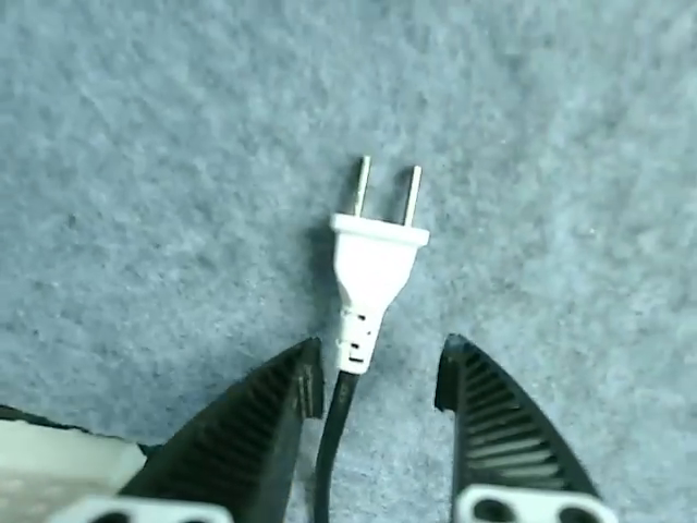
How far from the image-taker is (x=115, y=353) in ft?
0.442

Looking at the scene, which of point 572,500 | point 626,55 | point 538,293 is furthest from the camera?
point 538,293

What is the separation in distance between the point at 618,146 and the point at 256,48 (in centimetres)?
8.8

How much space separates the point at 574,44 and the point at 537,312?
0.067 meters

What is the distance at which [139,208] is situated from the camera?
4.77 inches

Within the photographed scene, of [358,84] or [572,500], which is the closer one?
[572,500]

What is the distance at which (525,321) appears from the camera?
13.6 centimetres

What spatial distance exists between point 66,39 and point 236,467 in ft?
0.316

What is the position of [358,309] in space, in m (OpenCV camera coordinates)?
(0.000, 0.011, 0.112)

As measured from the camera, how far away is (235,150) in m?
0.117

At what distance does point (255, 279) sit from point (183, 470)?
5.6cm

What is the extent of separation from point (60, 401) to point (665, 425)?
179mm

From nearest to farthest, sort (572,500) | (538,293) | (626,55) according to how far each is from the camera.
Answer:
(572,500) → (626,55) → (538,293)

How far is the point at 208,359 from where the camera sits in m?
0.137

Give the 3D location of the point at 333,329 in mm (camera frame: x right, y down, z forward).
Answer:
(-7, 19, 136)

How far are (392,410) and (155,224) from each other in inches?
3.31

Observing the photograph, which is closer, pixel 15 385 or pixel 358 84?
pixel 358 84

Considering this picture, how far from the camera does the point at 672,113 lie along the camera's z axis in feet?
0.381

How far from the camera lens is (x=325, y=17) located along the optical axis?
0.352 ft

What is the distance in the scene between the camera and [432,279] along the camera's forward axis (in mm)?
131

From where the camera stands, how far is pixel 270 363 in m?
0.113

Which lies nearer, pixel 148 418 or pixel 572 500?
pixel 572 500

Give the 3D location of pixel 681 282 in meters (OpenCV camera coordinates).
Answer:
(0.086, 0.006, 0.133)
